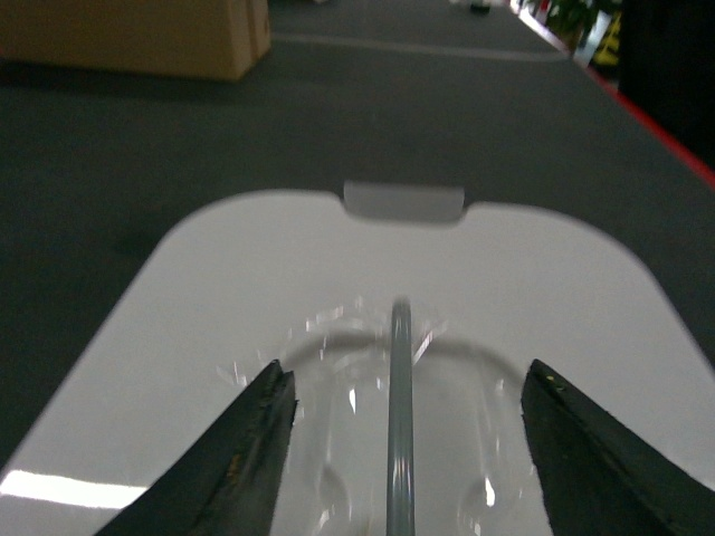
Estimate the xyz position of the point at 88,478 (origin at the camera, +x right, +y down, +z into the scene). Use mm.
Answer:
(-79, 57, 129)

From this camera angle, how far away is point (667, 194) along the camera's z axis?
2.061 feet

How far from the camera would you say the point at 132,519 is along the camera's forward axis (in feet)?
0.204

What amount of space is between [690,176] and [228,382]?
77.5 cm

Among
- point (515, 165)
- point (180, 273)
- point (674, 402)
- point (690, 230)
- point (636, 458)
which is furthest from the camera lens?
point (515, 165)

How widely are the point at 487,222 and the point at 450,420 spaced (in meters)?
0.098

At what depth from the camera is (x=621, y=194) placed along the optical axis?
0.621m

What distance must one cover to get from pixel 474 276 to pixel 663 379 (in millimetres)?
83

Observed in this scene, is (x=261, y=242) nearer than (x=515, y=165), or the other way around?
(x=261, y=242)

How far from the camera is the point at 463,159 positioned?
0.682m

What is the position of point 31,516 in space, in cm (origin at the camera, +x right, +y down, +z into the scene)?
(-8.6, 6.1, 11.7)

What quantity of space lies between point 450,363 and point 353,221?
75mm

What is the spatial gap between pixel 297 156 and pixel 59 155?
0.320m

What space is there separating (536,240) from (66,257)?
44.8cm

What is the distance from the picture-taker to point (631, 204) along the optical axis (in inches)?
23.72

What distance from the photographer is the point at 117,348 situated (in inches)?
6.32

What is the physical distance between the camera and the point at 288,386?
94mm

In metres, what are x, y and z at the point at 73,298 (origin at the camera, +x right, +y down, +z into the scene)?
(-0.260, 0.017, 0.401)

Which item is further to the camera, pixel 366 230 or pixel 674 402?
pixel 366 230

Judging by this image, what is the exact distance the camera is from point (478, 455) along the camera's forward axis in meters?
0.136

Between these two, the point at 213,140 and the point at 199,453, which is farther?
the point at 213,140

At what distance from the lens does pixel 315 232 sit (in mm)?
210

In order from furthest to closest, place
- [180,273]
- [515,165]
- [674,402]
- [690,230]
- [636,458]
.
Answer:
[515,165] > [690,230] > [180,273] > [674,402] > [636,458]
